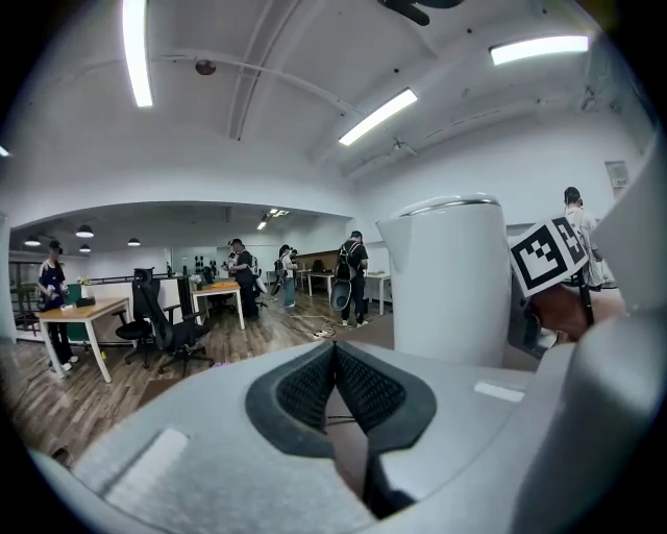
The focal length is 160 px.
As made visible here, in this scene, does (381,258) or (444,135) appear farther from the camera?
(381,258)

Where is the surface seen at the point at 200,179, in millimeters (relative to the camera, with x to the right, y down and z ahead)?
(-2112, -1375, 1912)

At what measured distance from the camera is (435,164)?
2.207 meters

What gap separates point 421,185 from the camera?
8.168 feet

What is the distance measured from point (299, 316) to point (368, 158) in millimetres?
3705

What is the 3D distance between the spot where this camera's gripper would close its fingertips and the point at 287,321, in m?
3.096

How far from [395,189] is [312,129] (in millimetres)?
1960

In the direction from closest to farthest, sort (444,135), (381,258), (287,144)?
(444,135) → (287,144) → (381,258)

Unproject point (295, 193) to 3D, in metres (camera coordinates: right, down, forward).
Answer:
(-0.715, -1.405, 2.883)

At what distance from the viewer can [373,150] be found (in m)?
2.746

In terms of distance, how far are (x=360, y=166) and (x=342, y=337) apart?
11.577 feet

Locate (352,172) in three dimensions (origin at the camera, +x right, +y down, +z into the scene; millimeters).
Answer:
(477, -2139, 3314)

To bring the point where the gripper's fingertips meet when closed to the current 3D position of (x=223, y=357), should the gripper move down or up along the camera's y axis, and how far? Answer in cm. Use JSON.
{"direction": "down", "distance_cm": 110.5}

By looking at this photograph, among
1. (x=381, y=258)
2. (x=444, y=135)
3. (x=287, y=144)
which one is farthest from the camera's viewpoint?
(x=381, y=258)

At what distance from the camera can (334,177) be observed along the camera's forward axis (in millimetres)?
3396

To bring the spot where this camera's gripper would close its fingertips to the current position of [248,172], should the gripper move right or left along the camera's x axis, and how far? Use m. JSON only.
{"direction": "left", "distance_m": 1.480}

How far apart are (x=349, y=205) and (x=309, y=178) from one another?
3.841 feet

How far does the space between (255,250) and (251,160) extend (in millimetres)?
3743

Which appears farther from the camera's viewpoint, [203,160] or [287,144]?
[287,144]

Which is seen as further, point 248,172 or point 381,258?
point 381,258

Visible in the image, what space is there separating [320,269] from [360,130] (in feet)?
14.580

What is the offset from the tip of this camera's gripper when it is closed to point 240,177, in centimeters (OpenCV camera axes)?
(-158.7, -156.0, 217.5)

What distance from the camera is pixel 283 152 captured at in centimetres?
268.0

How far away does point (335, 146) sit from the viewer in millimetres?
2503

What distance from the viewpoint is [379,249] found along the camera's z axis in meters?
3.522

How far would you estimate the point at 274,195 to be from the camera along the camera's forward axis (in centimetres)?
265.9

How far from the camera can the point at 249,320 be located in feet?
9.523
